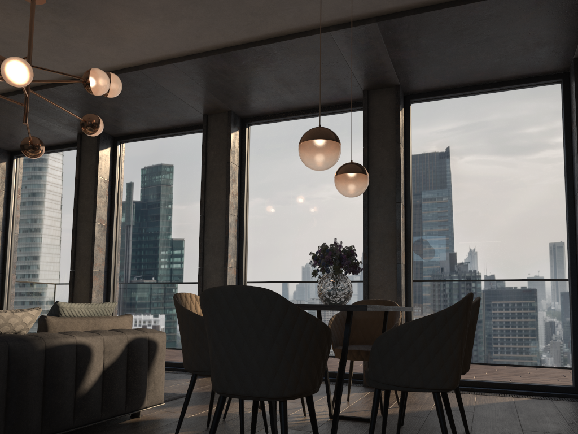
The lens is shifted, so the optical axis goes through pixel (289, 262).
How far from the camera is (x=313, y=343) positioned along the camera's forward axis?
6.70 ft

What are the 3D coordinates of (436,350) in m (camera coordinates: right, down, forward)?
(0.65, 0.39, 2.21)

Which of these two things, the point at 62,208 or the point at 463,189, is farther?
the point at 62,208

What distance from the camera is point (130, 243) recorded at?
6.45 m

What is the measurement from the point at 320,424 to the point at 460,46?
333 cm

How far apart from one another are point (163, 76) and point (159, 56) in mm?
297

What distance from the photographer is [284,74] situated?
4840 mm

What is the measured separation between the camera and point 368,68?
468cm

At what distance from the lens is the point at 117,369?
9.92 ft

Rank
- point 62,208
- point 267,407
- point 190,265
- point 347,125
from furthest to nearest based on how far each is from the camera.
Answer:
point 62,208 → point 190,265 → point 347,125 → point 267,407

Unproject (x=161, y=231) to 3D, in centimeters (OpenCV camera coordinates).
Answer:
(-161, -39, 629)

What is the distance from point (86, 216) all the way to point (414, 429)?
4.99 metres

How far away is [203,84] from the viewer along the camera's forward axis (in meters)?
5.07

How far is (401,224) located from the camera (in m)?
4.90

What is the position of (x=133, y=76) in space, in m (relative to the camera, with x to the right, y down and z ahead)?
(-1.53, -1.84, 4.91)

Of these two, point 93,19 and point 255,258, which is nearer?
point 93,19

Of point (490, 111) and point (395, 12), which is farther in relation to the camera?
point (490, 111)

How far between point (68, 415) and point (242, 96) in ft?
12.5

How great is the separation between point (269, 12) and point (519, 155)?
271cm

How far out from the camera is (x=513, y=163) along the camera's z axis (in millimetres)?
4834

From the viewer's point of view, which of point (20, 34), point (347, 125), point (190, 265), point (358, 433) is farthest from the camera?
point (190, 265)

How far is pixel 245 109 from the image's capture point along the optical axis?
224 inches

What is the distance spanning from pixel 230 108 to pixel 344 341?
13.0 ft
